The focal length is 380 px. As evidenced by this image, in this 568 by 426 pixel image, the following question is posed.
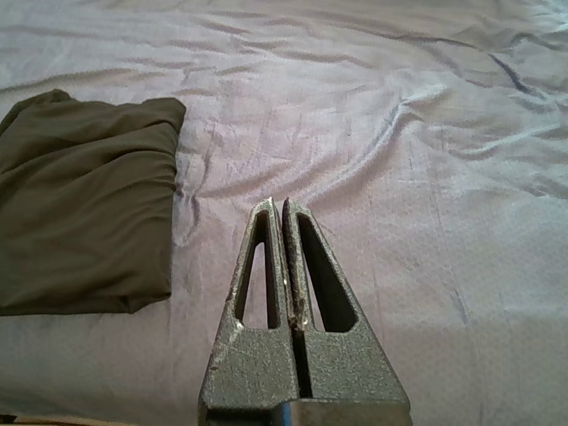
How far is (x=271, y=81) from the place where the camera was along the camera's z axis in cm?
61.2

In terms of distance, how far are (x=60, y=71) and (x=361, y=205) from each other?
1.663 feet

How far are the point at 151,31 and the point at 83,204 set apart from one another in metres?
0.443

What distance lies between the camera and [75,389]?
1.039ft

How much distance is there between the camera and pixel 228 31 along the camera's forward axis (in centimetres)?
69.2

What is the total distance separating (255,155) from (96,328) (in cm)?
27.9

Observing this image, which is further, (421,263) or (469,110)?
(469,110)

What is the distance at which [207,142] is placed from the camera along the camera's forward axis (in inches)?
19.97

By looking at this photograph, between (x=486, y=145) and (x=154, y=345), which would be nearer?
(x=154, y=345)

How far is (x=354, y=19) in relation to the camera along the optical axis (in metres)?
0.756

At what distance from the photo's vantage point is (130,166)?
1.309 ft

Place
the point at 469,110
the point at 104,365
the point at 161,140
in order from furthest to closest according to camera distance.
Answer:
the point at 469,110 > the point at 161,140 > the point at 104,365

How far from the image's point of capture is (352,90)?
61.4cm

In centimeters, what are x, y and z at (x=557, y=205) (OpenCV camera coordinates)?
(32.4, -0.9, 48.2)

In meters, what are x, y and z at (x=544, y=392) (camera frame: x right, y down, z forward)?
(0.218, 0.152, 0.338)

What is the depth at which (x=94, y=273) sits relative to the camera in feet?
1.063

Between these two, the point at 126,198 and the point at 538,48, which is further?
the point at 538,48

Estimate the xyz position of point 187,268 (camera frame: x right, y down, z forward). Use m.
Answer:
(-0.099, 0.057, 0.380)

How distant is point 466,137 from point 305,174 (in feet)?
0.819

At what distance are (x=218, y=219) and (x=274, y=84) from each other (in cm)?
28.8

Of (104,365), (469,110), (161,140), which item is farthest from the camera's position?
(469,110)

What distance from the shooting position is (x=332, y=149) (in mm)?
513

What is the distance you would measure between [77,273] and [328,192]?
0.936ft
